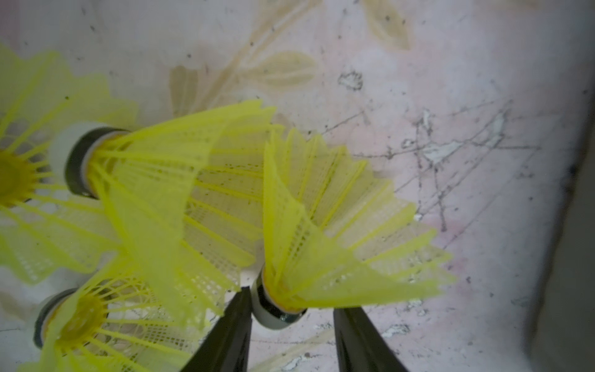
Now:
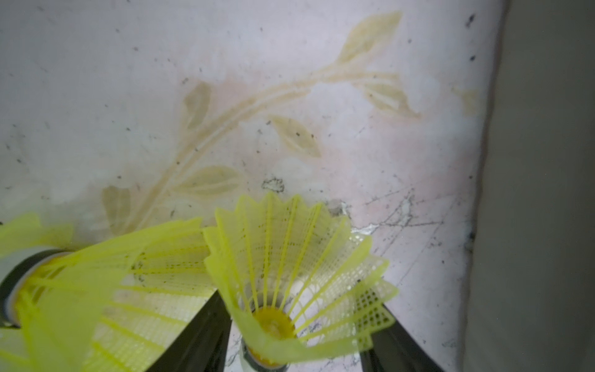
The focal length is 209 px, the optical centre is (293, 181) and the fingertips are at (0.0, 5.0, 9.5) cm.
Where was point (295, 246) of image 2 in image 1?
[363, 159]
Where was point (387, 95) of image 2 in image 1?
out of view
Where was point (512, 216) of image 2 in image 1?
out of view
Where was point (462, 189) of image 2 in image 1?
[571, 107]
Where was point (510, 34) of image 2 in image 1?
out of view
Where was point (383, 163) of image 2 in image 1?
[480, 64]
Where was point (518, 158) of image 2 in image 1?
out of view
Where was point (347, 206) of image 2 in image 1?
[430, 115]
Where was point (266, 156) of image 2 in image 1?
[348, 43]
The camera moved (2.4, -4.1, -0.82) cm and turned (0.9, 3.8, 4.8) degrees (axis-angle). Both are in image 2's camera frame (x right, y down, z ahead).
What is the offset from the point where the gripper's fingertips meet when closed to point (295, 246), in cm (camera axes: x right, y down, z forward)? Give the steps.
In image 1: (363, 159)
Lens distortion: small
Without the rotation = (363, 159) rotated by (-0.9, -3.8, -4.8) degrees = (346, 158)
Parallax in y = 158 − 246 = -88 px
Pixels from centre = 158 − 181 = -23 px
Depth = (focal length × move down − pixels from centre × move ahead) ÷ parallax = (209 × (-4.1) − (-23) × (-0.82)) ÷ (-88) = (-856.9 − 18.86) ÷ (-88) = -875.76 ÷ (-88) = 10.0 cm
Right of the camera ≈ 0.1 cm
Down from the camera ≈ 2.9 cm
Offset = (right, down, depth) − fingertips = (0.1, 2.9, 10.0) − (0.0, 5.0, 9.5) = (0.1, -2.1, 0.5) cm
Between the fingers? maybe
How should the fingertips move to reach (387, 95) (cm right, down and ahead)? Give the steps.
In image 1: out of view, so can't triangulate
Depth ≈ 9.1 cm
Right of the camera ≈ 4.1 cm
Down from the camera ≈ -3.5 cm
Offset = (right, down, depth) − fingertips = (4.1, -3.5, 9.1) − (0.0, 5.0, 9.5) = (4.1, -8.5, -0.4) cm
Between the fingers? no
